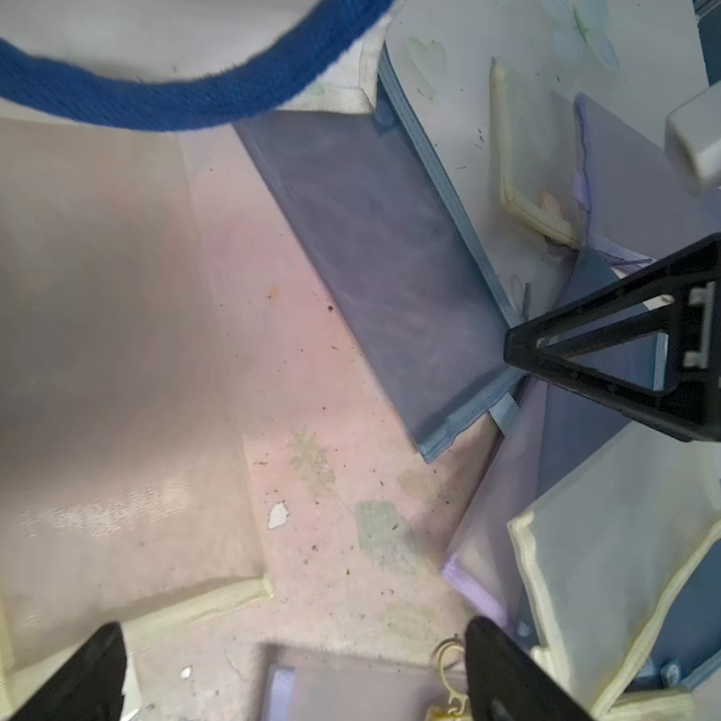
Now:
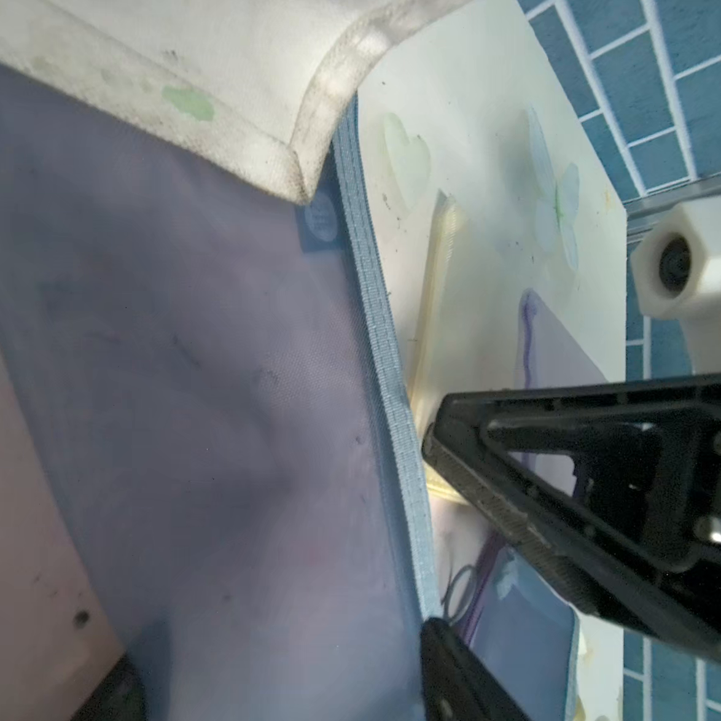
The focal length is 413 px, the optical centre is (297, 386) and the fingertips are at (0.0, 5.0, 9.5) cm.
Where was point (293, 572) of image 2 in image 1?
[421, 299]
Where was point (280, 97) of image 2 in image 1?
[350, 66]
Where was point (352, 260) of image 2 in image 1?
[405, 131]
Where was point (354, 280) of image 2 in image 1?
[409, 141]
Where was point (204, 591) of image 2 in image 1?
[373, 301]
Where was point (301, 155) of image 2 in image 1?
[365, 88]
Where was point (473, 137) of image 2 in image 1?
[477, 19]
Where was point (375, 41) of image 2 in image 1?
[386, 19]
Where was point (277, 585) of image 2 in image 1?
[408, 300]
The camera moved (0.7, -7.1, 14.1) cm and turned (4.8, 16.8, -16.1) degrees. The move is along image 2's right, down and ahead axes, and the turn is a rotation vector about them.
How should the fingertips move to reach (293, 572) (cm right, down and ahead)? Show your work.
Same point in image 1: (421, 299)
Lens distortion: small, but non-square pixels can throw off triangulation
Depth by eye ≈ 11.8 cm
Right of the camera ≈ -0.1 cm
Down from the camera ≈ 5.0 cm
Offset = (right, down, depth) − fingertips = (-0.1, 5.0, 11.8) − (0.0, 5.0, 9.5) = (-0.1, 0.0, 2.3) cm
Would the fingertips close on that exact spot? no
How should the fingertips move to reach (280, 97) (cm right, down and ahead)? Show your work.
Same point in image 1: (350, 66)
Lens distortion: small, but non-square pixels can throw off triangulation
Depth by eye ≈ 11.6 cm
Right of the camera ≈ -0.5 cm
Down from the camera ≈ -7.6 cm
Offset = (right, down, depth) − fingertips = (-0.5, -7.6, 11.6) − (0.0, 5.0, 9.5) = (-0.5, -12.6, 2.1) cm
Would the fingertips close on that exact spot? no
